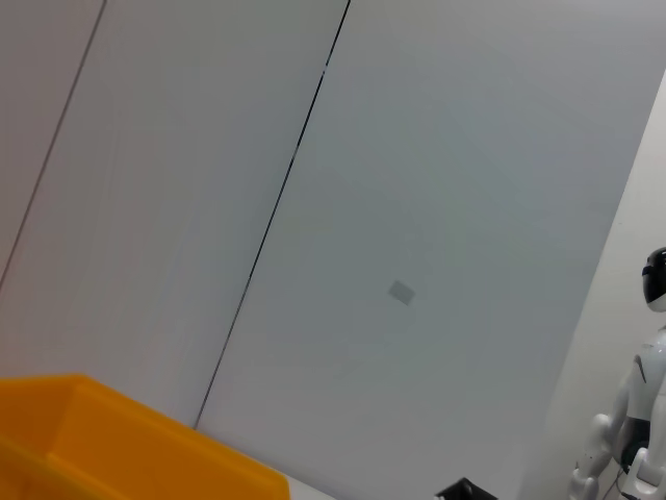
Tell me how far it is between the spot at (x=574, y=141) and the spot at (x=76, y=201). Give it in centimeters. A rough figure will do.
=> 57 cm.
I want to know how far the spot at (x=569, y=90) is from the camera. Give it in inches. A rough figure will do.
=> 30 in.
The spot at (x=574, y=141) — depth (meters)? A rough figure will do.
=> 0.76 m.
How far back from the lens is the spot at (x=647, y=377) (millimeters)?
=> 1881 mm.
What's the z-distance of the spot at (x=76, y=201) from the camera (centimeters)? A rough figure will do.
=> 50 cm.
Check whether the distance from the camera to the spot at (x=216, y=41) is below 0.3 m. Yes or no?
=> No.
